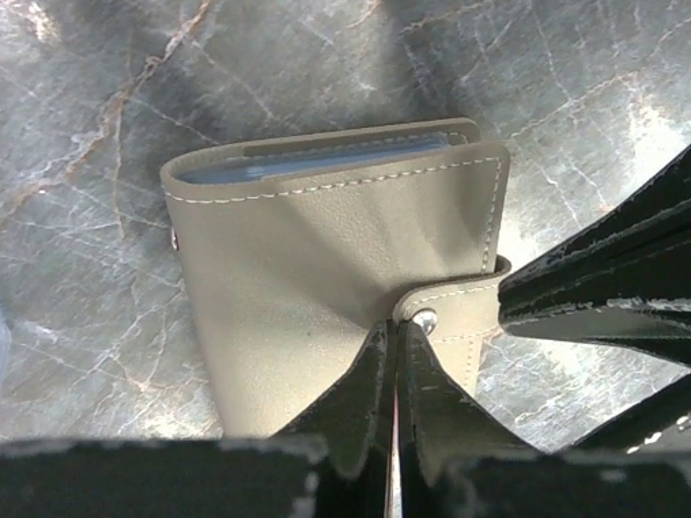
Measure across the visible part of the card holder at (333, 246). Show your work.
Real span ≈ 7.6 cm
Opposite edges: (190, 301), (496, 239)
Span in pixels = √((496 − 190)² + (301 − 239)²) = 312 px
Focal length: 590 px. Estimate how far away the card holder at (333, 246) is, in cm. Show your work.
Depth = focal length × real span ÷ span in pixels = 590 × 7.6 ÷ 312 = 14.4 cm
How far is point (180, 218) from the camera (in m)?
0.125
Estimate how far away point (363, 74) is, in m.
0.132
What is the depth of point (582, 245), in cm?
11.8
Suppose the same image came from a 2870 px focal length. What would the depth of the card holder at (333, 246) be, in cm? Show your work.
Depth = focal length × real span ÷ span in pixels = 2870 × 7.6 ÷ 312 = 69.9 cm
